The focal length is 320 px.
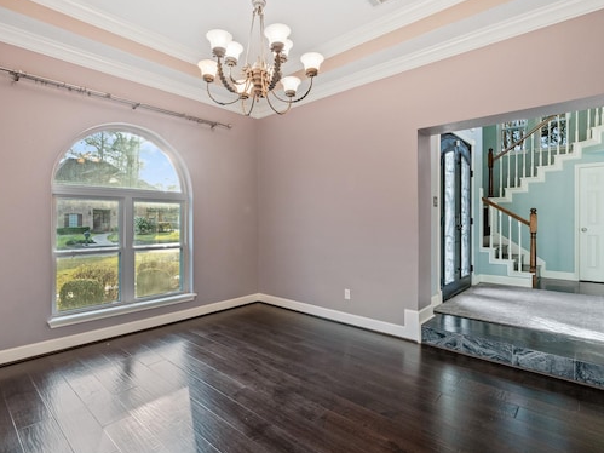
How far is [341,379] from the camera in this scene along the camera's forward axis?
2651 millimetres

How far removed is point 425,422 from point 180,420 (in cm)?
157

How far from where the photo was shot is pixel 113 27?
2.99 metres

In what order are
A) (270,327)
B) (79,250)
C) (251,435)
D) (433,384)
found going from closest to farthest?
(251,435)
(433,384)
(79,250)
(270,327)

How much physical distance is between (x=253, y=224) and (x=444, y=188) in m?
2.77

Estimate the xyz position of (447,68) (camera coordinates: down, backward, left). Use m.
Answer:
(-1.55, -3.26, -1.41)

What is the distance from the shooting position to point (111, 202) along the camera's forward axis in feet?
11.3

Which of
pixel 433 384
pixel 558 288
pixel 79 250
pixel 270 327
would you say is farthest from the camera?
pixel 558 288

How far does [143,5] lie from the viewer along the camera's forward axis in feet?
9.13

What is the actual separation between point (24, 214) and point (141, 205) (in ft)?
3.74

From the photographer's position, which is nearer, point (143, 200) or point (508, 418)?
point (508, 418)

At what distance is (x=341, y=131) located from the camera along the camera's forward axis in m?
4.01

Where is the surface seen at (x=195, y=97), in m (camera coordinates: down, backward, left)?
(-1.69, -4.06, 1.41)

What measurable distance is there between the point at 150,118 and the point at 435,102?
3.14 meters

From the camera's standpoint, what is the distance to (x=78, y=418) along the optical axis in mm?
1993

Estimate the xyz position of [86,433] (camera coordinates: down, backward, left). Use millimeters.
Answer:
(1264, -1863, 1325)

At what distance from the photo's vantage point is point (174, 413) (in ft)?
6.88

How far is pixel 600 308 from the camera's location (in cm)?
423

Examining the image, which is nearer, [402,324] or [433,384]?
[433,384]

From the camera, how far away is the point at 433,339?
11.1 ft

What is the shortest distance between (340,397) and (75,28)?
3901mm

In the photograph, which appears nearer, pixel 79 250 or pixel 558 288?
pixel 79 250

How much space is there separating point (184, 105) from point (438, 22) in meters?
2.92
